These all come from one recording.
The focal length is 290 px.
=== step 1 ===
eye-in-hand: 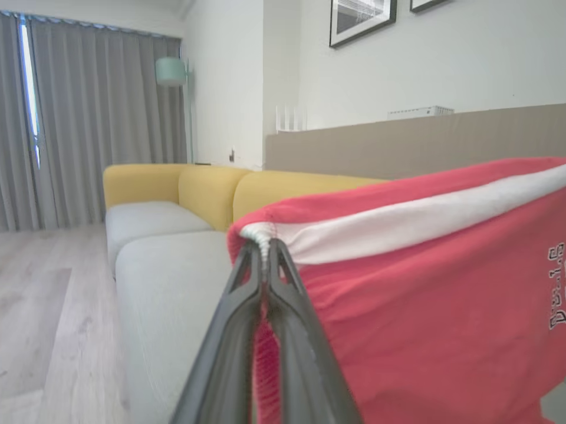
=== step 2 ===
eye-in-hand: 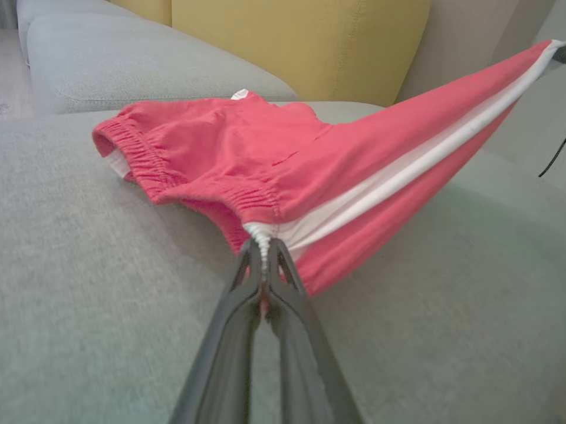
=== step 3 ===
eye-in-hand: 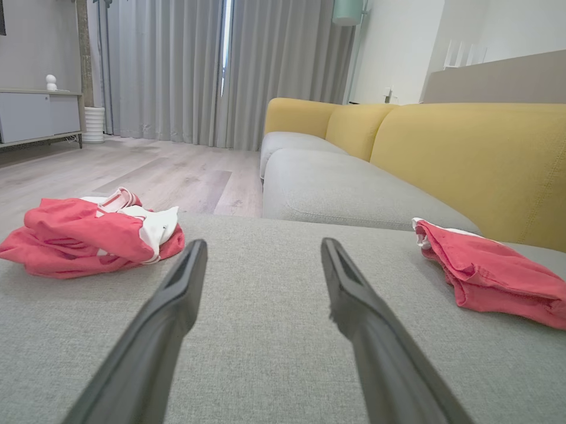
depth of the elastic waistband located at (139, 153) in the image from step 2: 0.18 metres
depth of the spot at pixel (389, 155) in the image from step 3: 1.52 metres
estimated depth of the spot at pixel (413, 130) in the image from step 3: 1.34 metres
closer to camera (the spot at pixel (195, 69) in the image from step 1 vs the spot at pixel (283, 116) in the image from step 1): The spot at pixel (283, 116) in the image from step 1
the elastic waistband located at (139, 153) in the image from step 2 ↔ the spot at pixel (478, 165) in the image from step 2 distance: 0.44 metres
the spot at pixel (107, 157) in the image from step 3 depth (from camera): 2.41 metres
